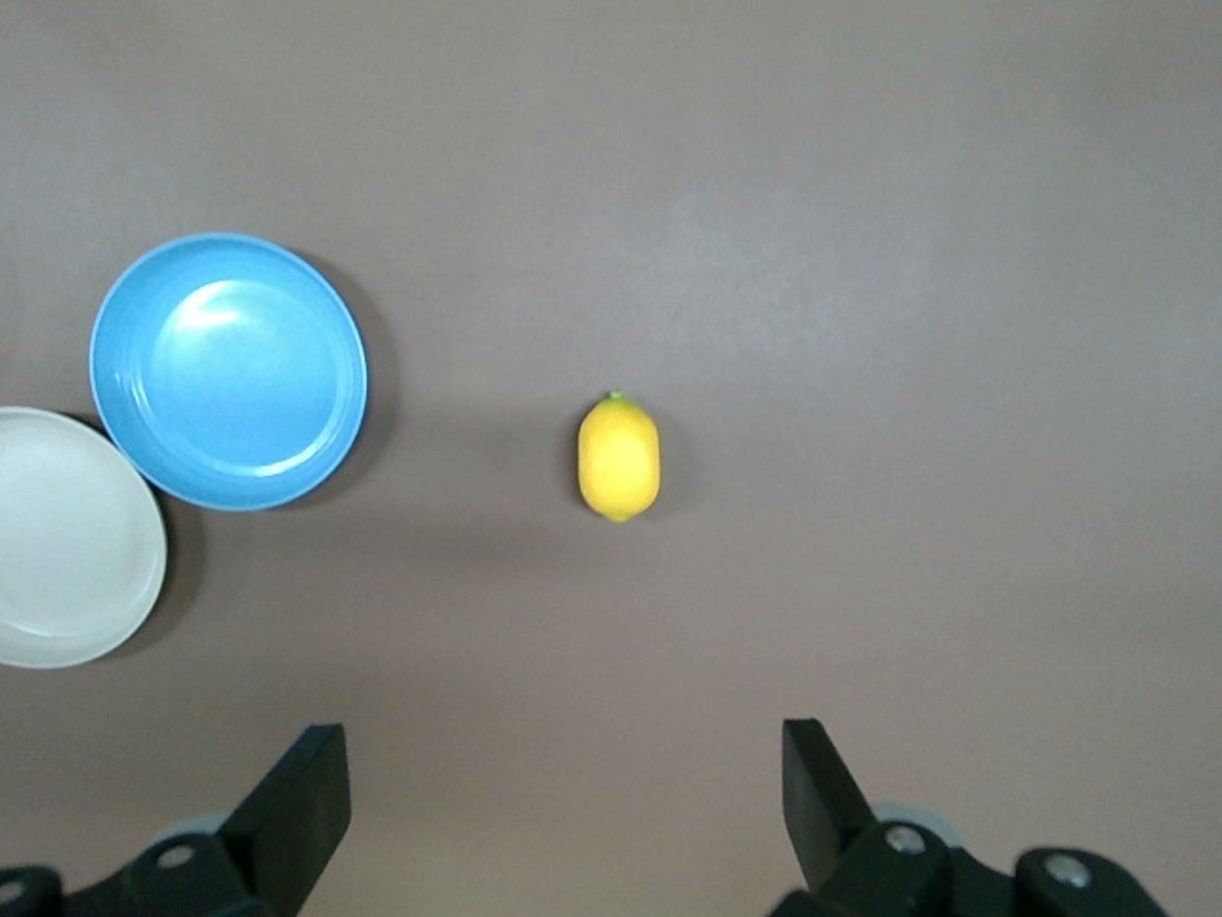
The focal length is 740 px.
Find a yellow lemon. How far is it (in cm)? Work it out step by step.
Pixel: (617, 438)
Edges: (619, 392), (619, 520)
Apparent size = 520 - 392 = 128 px
True size ≈ 9.1 cm
Depth = focal length * true size / apparent size = 740 * 9.1 / 128 = 52.6 cm
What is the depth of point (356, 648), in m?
0.58
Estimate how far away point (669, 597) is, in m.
0.58
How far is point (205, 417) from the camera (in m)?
0.55
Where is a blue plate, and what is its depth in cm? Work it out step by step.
Pixel: (226, 354)
Edges: (90, 371), (365, 371)
Apparent size = 365 - 90 = 275 px
True size ≈ 19.4 cm
Depth = focal length * true size / apparent size = 740 * 19.4 / 275 = 52.2 cm
